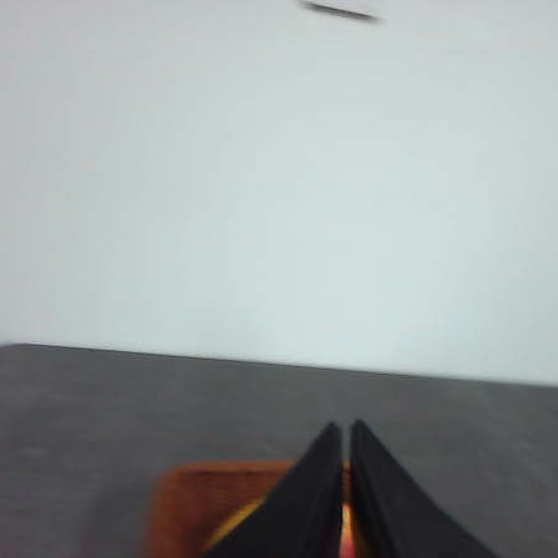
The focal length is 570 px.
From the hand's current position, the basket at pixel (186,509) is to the left.
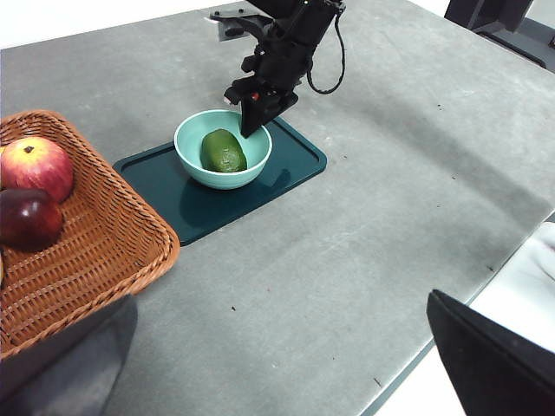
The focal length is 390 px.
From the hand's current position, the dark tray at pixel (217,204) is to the left.
